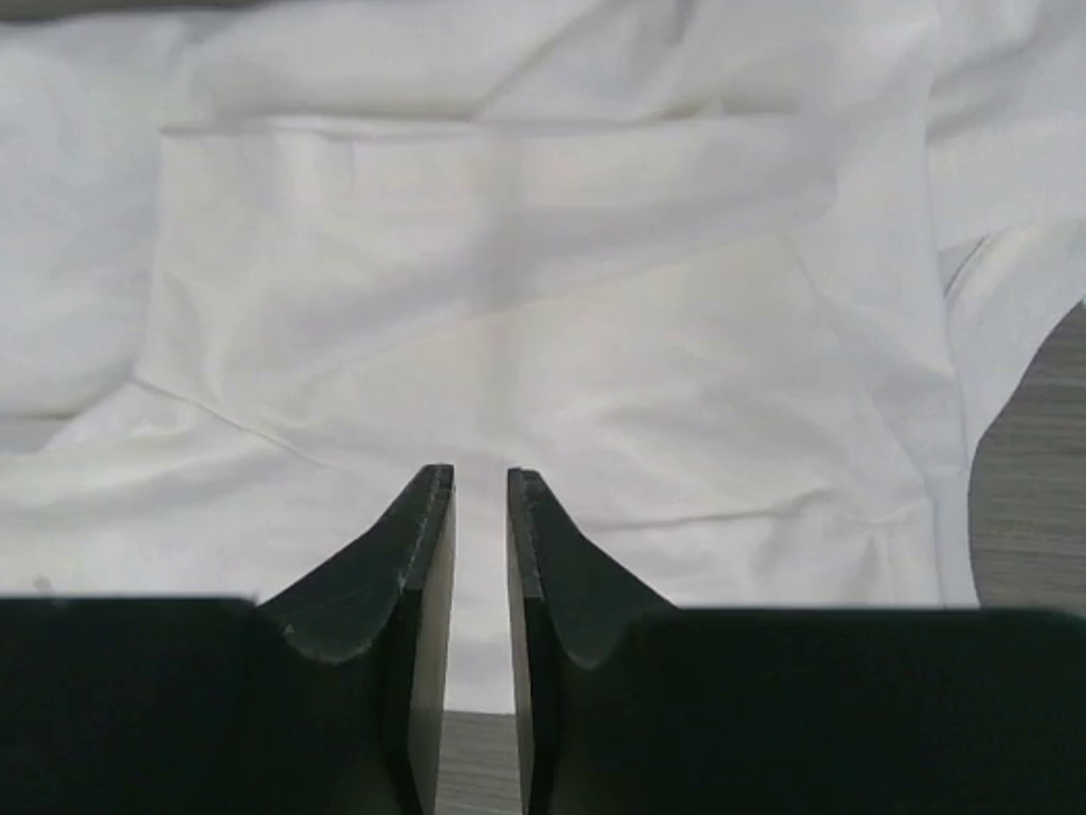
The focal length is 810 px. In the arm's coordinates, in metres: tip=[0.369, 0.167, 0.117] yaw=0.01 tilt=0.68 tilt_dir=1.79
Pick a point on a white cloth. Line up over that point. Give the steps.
White cloth: at (707, 229)
Where the gripper would land: (533, 384)
Error right in the picture ~ 0.046 m
Error up in the picture ~ 0.047 m
Picture right, in the arm's axes = (cos(yaw), sin(yaw)) = (cos(0.01), sin(0.01)) = (1.000, 0.010)
Picture up, in the arm's axes = (-sin(yaw), cos(yaw)) = (-0.010, 1.000)
Move = error right * picture right + error up * picture up = 0.046 * (1.000, 0.010) + 0.047 * (-0.010, 1.000) = (0.046, 0.047) m
Goal = tip + move = (0.369, 0.167) + (0.046, 0.047) = (0.415, 0.214) m
Length of the move = sqrt(0.046**2 + 0.047**2) = 0.066 m
Already lined up (within 0.02 m)? 0.066 >= 0.02, so no
